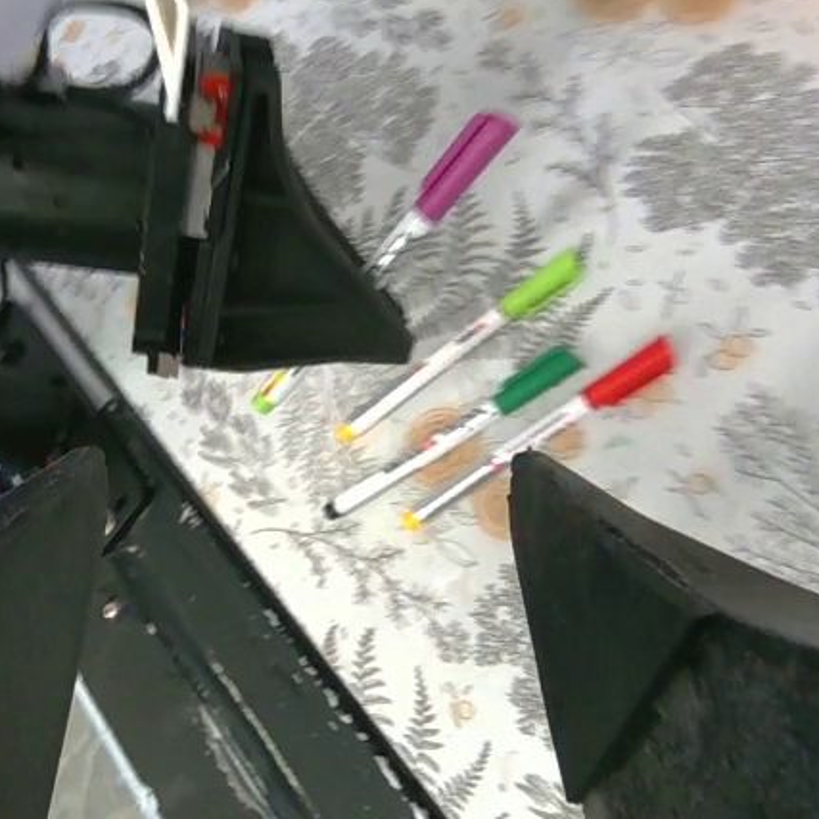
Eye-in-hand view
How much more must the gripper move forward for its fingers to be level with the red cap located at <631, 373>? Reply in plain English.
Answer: Along the gripper's pointing direction, the red cap located at <631, 373> lies ahead of the fingertips by 13.9 centimetres.
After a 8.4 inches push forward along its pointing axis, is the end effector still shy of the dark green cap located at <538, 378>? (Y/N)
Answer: N
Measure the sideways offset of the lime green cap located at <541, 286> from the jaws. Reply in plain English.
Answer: The TCP must translate sideways to align with the lime green cap located at <541, 286>, by 10.4 centimetres right.
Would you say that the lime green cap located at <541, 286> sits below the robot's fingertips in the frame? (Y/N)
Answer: N.
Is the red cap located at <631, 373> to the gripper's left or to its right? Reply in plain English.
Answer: Measured against the claw, the red cap located at <631, 373> lies right.
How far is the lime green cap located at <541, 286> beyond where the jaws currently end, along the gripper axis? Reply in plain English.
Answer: The axial distance from the jaws to the lime green cap located at <541, 286> is 18.7 centimetres.
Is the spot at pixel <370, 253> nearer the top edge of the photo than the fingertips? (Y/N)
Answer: Y.
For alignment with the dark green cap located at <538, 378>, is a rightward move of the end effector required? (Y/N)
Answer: Y
